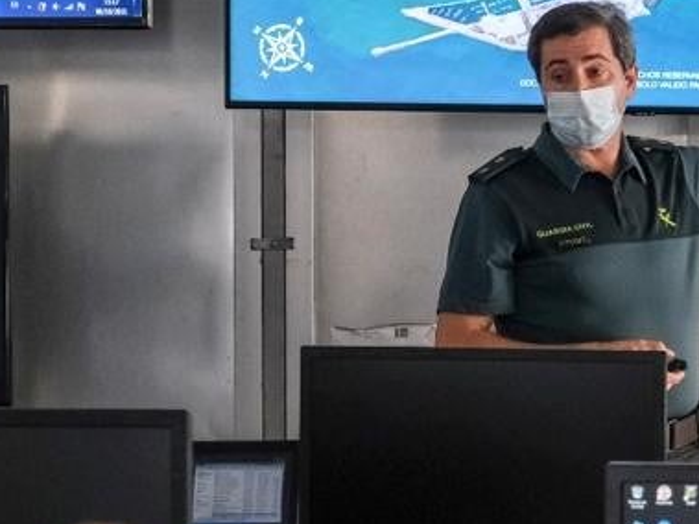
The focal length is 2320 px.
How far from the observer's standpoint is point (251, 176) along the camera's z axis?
18.0 feet

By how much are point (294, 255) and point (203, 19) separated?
60cm

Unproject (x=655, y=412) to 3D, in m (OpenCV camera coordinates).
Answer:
(0.44, 0.22, 3.35)

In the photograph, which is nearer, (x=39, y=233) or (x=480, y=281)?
(x=480, y=281)

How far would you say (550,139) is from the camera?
4.24 m

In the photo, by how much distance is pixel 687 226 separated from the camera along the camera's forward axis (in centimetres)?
429

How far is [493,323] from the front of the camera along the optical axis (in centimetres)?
428

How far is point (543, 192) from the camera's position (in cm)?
425

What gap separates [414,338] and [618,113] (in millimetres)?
1314

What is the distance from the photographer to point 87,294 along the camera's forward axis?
221 inches

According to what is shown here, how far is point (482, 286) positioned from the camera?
13.9ft

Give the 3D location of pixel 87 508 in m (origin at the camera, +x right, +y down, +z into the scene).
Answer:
(-0.30, 0.28, 2.75)

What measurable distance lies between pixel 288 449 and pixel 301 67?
1.30m

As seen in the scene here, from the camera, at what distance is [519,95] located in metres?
5.00

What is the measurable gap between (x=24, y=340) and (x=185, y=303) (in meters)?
0.41

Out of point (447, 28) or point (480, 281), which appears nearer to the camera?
point (480, 281)

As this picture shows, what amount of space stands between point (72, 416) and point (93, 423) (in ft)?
0.08

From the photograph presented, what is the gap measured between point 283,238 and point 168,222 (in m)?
0.30

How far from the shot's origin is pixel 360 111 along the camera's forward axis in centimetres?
523

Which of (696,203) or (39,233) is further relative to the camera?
(39,233)

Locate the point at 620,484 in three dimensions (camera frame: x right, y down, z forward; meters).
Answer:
(0.29, 0.24, 2.49)
